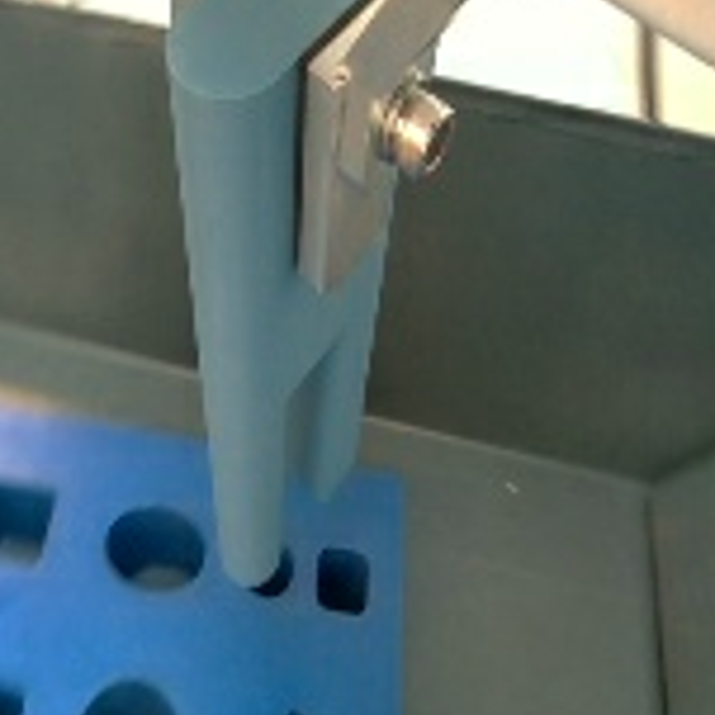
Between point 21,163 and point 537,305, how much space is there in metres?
0.272

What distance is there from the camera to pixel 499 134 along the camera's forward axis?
346mm

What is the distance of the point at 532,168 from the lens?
1.148 ft

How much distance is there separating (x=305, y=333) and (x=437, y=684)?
24.4cm

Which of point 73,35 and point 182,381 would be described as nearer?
point 73,35

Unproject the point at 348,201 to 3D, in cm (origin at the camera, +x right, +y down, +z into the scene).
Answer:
(-0.2, -2.0, 12.9)

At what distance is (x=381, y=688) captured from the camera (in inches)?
12.25

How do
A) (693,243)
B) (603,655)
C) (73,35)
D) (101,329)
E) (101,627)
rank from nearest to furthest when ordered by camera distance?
(101,627)
(73,35)
(693,243)
(603,655)
(101,329)

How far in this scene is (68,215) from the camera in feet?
1.262

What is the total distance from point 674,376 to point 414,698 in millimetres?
177

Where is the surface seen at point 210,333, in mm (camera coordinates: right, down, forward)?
(-30, -4, 148)

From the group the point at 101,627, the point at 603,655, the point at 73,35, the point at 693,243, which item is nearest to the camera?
the point at 101,627

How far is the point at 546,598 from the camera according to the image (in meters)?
0.396

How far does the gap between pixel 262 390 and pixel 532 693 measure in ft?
0.861

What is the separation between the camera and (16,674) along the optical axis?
11.37 inches

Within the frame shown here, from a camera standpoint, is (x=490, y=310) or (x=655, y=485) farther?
(x=655, y=485)

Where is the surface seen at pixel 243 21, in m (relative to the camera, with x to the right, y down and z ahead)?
(-0.018, -0.040, 0.115)

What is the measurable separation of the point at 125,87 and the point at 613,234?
0.236 metres

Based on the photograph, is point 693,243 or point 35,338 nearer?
point 693,243

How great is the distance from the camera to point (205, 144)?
114mm

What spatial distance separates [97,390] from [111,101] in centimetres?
13.0

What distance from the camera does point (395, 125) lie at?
11.6cm

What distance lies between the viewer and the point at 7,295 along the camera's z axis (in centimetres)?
41.6
